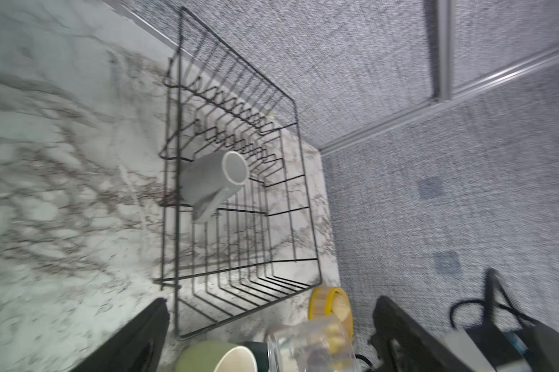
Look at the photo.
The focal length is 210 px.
**left or right of the jaws: the rack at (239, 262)**
left

**Please give the three-axis offset from the jaws to the pale yellow-green mug. [mm] A rough figure will do.**
left: 77, down: 224, forward: 92

**How much further along its pointing direction must the tool tip go to reach the level of the rack (mm)? A rough figure will do.**
263

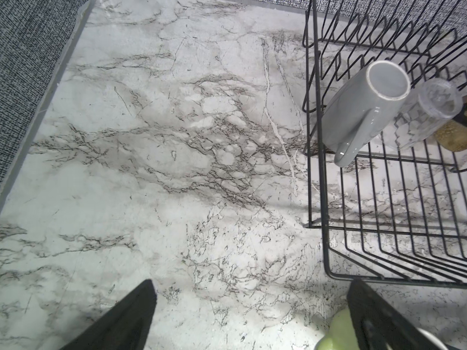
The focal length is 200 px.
**left or right of the jaws: the rack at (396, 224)**
right

**How much further along its pointing direction must the tool tip go to reach the level of the rack (mm)? A rough figure will do.**
180

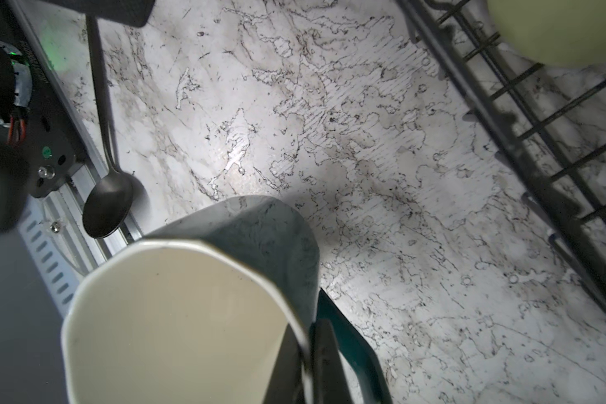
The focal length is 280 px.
**left or right of the jaws: the pale yellow-green mug**
right

**How much further along its pointing direction must the tool tip go to reach the level of the pale yellow-green mug (mm)? A rough figure will do.**
62

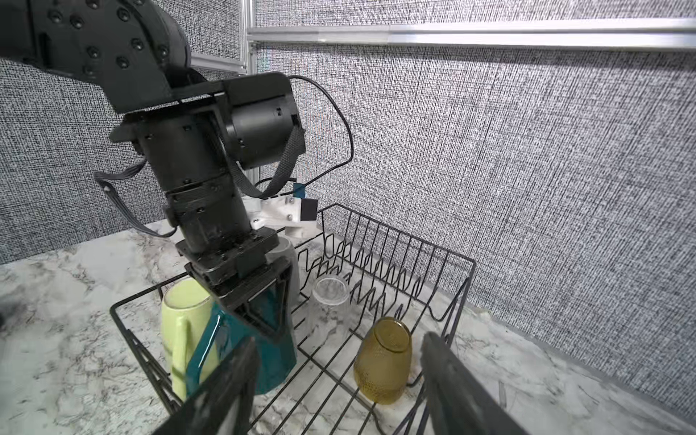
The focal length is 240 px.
**left or right of the jaws: the amber tumbler**
right

**How much further along its pointing direction must the tool tip go to reach the level of the pale yellow-green mug (mm)? A rough figure will do.**
152

